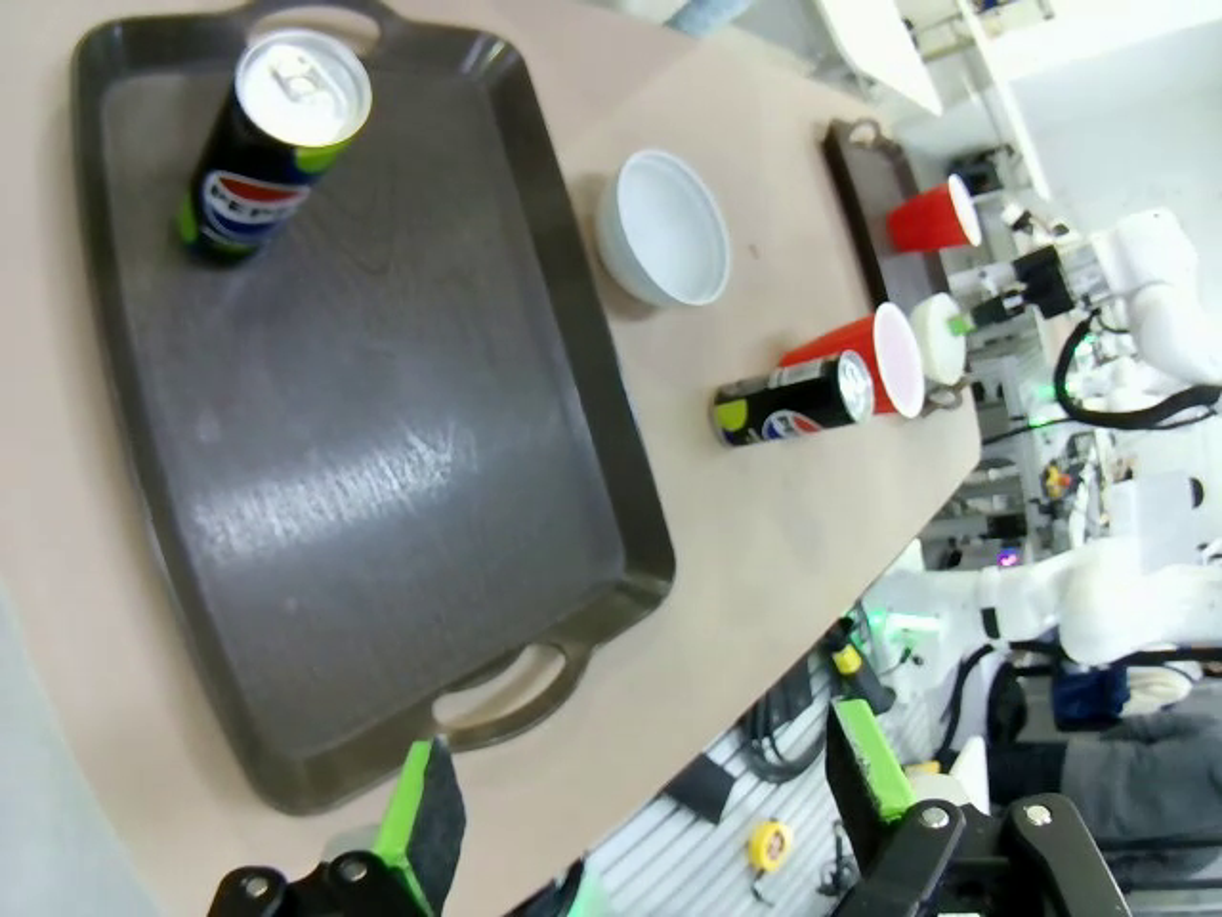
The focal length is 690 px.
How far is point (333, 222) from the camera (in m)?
0.32
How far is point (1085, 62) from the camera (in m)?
2.61
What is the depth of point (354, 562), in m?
0.31
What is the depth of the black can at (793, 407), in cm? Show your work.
Physical size ≈ 4.8 cm
Opposite edges: (784, 370), (801, 434)
Size in the image = √((801 - 784)² + (434 - 370)²) = 66 px
Depth = focal length × physical size / size in the image = 690 × 4.8 / 66 = 50.2 cm
